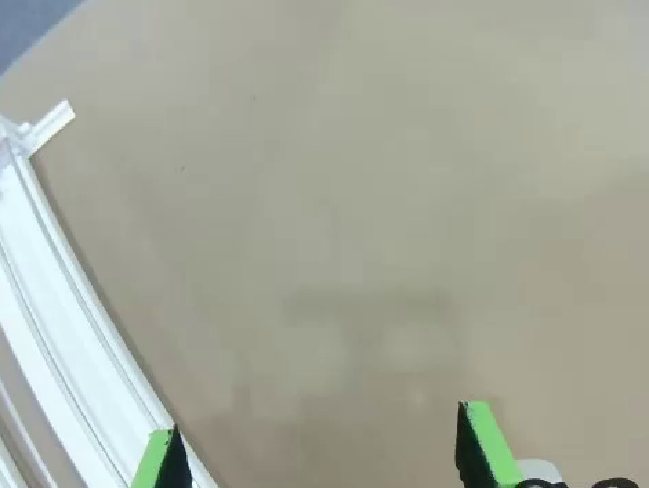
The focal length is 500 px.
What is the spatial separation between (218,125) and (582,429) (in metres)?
0.256

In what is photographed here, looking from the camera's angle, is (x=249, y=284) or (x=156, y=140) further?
(x=156, y=140)

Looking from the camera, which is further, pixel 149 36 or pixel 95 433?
pixel 149 36

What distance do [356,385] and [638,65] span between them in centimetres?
25.8

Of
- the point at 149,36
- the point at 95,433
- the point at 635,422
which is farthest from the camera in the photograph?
the point at 149,36

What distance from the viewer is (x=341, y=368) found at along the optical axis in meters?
0.240

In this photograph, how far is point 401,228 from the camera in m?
0.251

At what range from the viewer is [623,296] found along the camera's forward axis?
0.763 feet

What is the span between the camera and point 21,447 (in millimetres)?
246

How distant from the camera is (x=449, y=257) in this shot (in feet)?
0.807

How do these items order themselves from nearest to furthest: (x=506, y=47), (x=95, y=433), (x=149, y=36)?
(x=95, y=433)
(x=506, y=47)
(x=149, y=36)

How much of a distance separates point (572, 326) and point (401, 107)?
0.483ft

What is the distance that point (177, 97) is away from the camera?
0.280 m

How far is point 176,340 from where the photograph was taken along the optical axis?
251 millimetres

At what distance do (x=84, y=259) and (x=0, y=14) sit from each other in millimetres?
1352

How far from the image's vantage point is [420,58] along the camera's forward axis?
0.270 m

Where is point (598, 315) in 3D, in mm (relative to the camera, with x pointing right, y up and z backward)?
(143, -35, -232)

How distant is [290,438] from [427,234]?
0.406ft

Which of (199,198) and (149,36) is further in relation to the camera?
(149,36)

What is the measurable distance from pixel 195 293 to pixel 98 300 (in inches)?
2.33

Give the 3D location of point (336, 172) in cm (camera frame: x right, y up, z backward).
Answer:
(0.6, 3.8, -26.1)

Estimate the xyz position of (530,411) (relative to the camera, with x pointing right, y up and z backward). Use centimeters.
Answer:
(10.5, -8.2, -22.6)

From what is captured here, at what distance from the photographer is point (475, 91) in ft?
0.862
